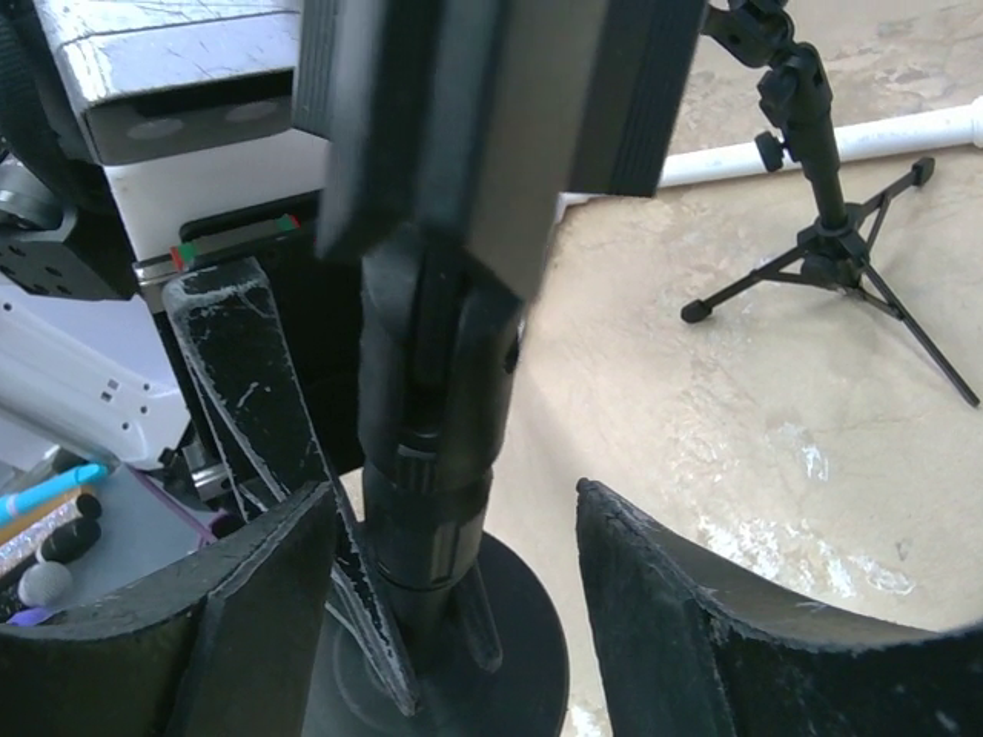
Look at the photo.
Gripper needs to go left or right to reach the small black tripod at (748, 29)?
Answer:
Right
Forward distance along the tool axis, fingertips to the small black tripod at (748, 29) (inches)?
Answer:
10.0 inches
